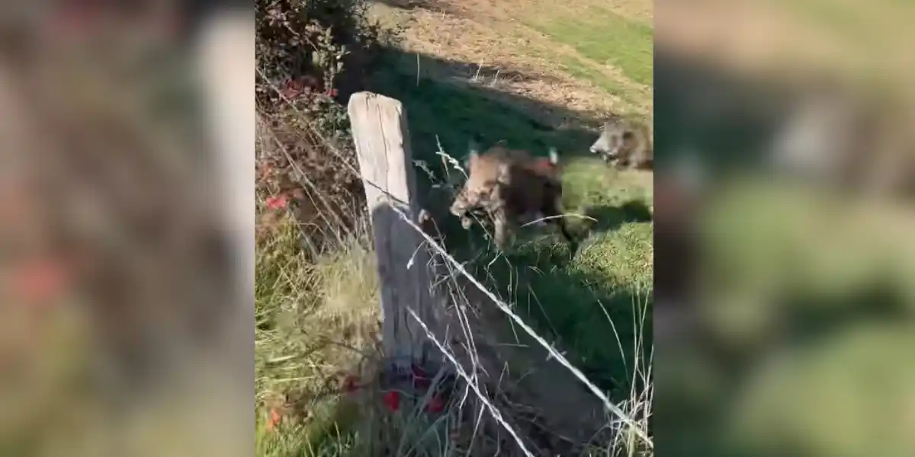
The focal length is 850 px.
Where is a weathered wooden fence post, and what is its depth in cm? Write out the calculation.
Location: (392, 227)
Edge pixels: (370, 92), (419, 364)
Apparent size = √((419 − 370)² + (364 − 92)²) = 276 px
Actual size ≈ 108.0 cm
Depth = focal length × actual size / apparent size = 850 × 108.0 / 276 = 332.6 cm
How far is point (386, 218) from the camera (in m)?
3.35
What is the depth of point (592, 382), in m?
3.31
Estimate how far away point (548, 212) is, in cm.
332.8
